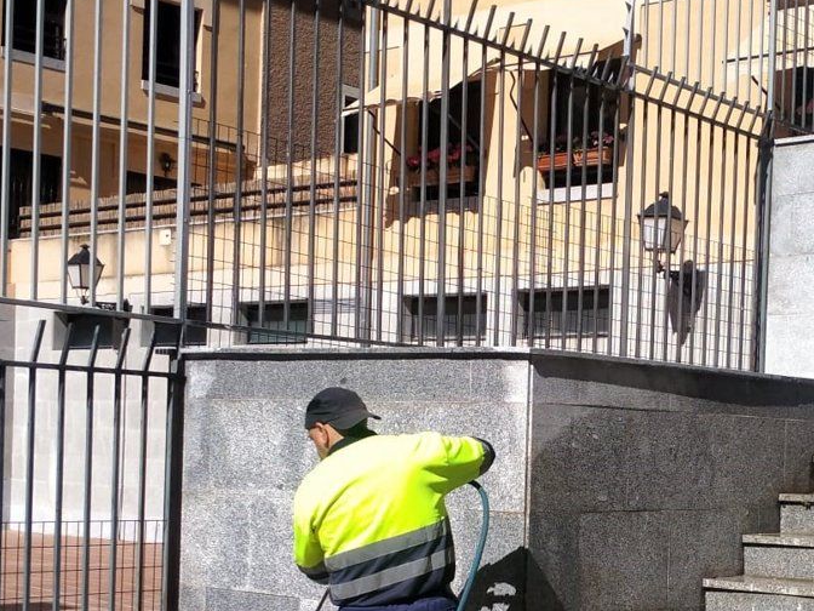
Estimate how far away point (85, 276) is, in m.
6.574
